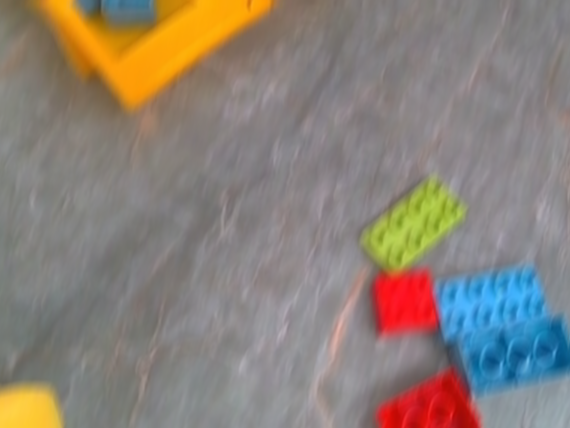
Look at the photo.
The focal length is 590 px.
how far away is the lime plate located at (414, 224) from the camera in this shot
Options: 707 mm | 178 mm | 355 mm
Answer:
355 mm
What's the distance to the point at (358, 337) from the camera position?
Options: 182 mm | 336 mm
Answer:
336 mm
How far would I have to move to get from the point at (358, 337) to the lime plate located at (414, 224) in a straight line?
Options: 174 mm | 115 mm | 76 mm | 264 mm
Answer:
76 mm
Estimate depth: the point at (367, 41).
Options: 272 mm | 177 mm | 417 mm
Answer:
417 mm
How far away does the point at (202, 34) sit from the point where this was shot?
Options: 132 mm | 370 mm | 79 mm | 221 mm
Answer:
370 mm
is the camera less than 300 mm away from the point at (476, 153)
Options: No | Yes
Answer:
No
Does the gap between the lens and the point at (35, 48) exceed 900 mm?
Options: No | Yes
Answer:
No
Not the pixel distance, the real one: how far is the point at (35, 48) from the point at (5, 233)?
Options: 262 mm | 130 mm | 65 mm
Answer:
130 mm
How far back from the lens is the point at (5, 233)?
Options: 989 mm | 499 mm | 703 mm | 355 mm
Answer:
355 mm
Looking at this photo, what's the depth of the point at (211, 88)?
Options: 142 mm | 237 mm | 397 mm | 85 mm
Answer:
397 mm
